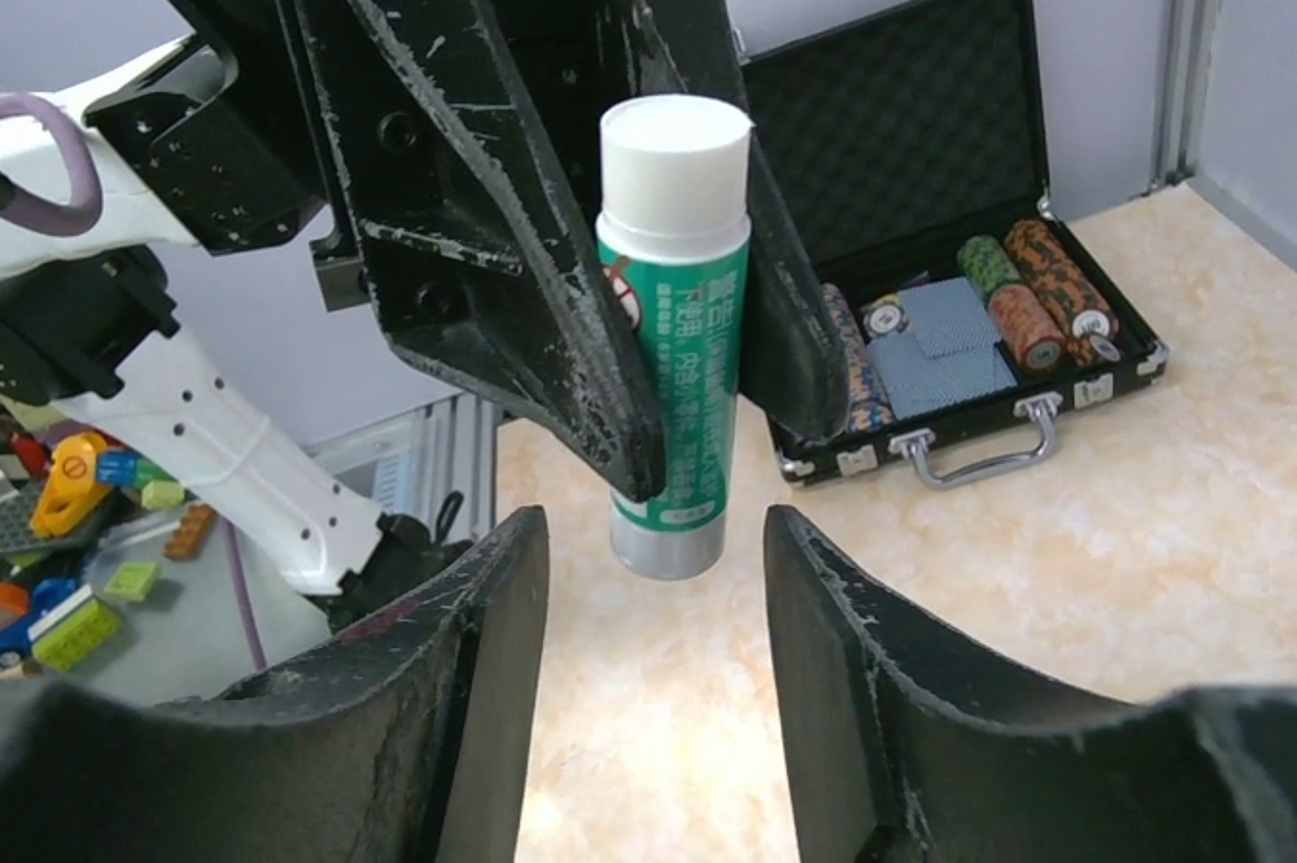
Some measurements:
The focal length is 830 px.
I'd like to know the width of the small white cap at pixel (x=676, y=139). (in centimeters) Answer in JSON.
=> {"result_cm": 1.7}
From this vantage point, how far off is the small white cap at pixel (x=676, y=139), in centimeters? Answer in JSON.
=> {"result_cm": 9.2}
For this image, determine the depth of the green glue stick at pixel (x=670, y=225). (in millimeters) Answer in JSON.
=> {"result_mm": 97}
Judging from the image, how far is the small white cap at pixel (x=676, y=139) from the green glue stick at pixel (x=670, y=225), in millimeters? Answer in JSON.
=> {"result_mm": 10}
